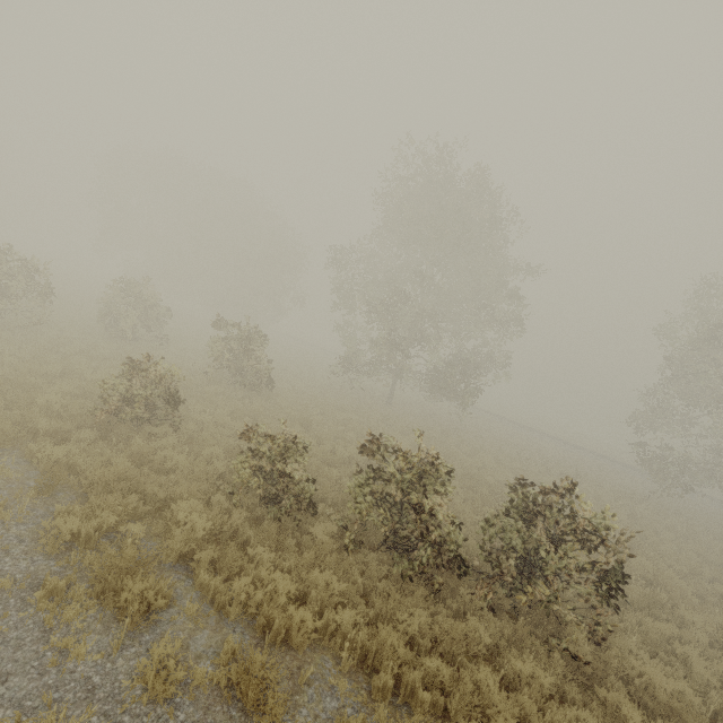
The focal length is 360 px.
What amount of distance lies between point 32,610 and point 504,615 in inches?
319

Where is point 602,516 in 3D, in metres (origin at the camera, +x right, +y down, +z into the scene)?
(4.69, 3.02, 7.03)

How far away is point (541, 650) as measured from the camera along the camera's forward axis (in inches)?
259

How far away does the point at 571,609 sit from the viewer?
282 inches

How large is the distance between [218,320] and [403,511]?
1280 centimetres

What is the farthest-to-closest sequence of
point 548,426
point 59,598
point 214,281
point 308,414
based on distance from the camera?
1. point 548,426
2. point 214,281
3. point 308,414
4. point 59,598

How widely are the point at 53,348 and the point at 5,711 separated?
14.4 meters

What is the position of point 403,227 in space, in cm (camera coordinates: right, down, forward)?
(266, -841, 2270)

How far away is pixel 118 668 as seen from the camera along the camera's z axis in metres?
4.23

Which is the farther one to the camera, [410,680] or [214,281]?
[214,281]

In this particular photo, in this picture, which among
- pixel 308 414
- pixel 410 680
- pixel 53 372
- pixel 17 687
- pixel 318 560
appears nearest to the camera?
pixel 17 687

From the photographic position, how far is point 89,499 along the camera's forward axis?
6410 millimetres

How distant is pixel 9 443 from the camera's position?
7562mm

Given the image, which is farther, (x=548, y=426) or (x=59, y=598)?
(x=548, y=426)

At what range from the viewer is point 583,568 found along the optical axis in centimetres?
718

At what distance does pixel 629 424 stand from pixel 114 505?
3030 cm

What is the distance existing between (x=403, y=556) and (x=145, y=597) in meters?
4.53

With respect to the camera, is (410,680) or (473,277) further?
(473,277)

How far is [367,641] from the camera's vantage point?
5602 mm
